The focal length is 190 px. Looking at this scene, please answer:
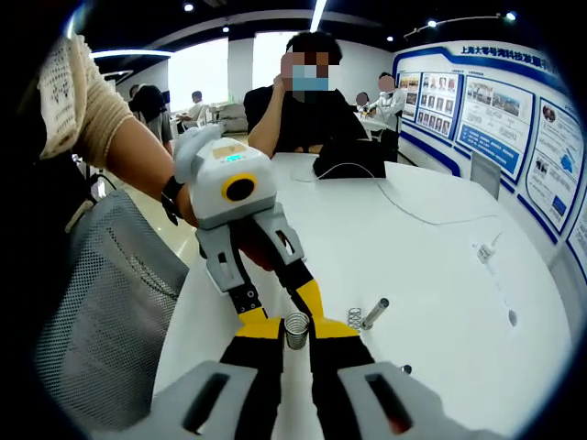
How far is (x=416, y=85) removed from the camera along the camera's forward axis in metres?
2.355

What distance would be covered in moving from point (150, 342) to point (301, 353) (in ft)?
0.708

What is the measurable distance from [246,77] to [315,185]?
433.3cm

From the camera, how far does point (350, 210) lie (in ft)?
1.324

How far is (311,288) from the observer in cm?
16.2

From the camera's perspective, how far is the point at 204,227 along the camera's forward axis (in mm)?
160

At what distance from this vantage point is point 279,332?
8.6 cm

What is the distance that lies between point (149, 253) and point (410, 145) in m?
4.007

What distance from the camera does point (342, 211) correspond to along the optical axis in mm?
400

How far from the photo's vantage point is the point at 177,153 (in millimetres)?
125

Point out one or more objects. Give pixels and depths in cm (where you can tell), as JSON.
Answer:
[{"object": "small steel spring", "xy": [295, 328], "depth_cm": 11.5}, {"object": "wall posters", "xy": [494, 101]}]

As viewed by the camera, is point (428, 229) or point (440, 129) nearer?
point (428, 229)

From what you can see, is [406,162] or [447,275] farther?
[406,162]

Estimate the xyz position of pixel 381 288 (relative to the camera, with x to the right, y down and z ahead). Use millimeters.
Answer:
(122, 89, 253)

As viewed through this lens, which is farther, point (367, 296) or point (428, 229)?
point (428, 229)

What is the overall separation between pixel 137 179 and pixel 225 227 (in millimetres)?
178

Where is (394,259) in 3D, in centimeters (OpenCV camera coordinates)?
(16.5, 5.6, 29.5)

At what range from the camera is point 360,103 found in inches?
111.81
